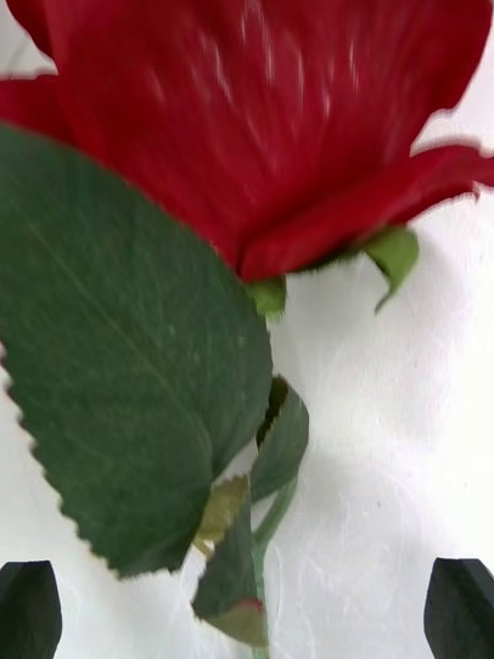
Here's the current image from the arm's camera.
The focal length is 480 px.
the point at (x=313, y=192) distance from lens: 6.1 cm
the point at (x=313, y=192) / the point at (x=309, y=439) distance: 8.0 cm
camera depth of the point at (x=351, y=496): 12.8 cm
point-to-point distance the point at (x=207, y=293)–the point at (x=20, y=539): 12.2 cm
